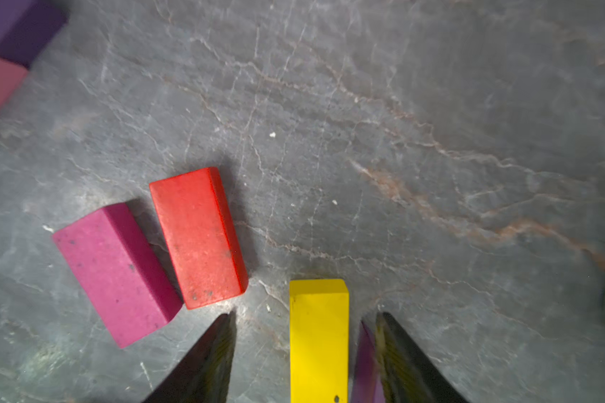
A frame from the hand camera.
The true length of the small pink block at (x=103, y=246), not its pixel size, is 6 centimetres.
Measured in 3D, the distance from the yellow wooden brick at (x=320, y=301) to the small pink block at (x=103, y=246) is 11 centimetres.
